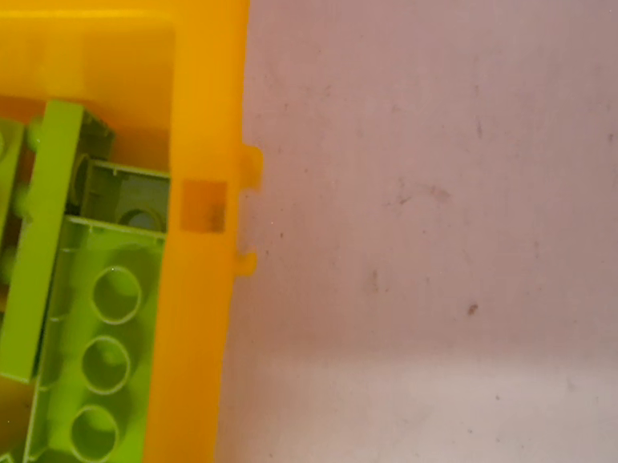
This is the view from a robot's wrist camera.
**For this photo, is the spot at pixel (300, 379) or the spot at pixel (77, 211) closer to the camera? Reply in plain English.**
Looks like the spot at pixel (77, 211).

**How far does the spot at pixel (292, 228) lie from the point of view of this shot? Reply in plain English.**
It's 152 mm away.

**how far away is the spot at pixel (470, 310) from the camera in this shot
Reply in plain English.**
It's 156 mm away.

